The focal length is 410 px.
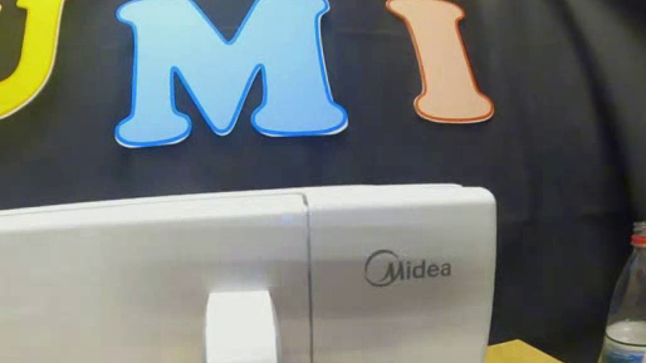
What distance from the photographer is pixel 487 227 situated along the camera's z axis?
0.13m

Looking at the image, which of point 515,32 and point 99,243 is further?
point 515,32

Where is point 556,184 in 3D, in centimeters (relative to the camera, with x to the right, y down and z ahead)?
(41.9, -1.5, 65.8)

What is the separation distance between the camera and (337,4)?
65.4 cm

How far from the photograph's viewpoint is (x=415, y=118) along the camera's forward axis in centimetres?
63.8

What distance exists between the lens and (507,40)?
70.5cm

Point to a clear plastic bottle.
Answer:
(631,337)

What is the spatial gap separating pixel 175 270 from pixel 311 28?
613 mm

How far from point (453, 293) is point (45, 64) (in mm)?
690

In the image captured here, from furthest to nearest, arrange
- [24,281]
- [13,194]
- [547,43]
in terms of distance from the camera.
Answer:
[547,43], [13,194], [24,281]

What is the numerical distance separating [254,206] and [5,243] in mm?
81

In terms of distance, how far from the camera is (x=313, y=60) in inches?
24.45

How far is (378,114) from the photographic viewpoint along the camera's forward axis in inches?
24.64

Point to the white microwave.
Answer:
[141,337]

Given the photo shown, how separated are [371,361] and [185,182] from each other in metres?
0.49

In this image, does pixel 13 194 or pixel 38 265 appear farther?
pixel 13 194

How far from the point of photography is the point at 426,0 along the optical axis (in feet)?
2.29

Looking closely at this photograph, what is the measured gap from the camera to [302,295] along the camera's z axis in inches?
4.51

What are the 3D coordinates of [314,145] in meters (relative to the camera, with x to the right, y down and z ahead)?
(-0.011, -0.061, 0.598)
